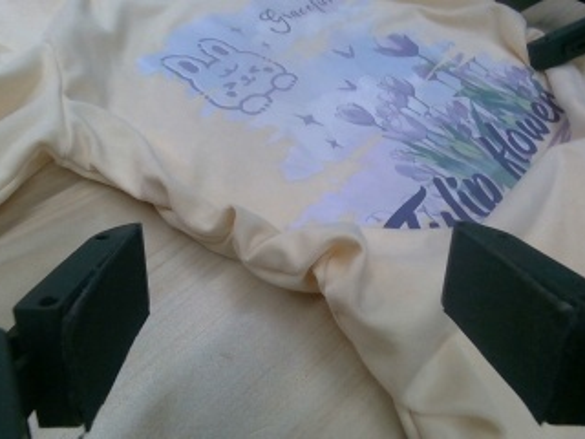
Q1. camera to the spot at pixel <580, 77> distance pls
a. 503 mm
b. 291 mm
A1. b.

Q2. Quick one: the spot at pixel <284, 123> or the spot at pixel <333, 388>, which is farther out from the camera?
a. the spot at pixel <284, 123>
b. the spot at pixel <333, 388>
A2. a.

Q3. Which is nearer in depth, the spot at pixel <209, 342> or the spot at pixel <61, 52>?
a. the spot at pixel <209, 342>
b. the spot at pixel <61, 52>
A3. a.

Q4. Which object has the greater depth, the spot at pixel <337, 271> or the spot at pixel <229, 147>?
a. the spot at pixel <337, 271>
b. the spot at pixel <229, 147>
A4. b.

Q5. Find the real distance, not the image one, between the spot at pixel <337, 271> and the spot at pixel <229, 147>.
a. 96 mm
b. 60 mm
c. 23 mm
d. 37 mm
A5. a.

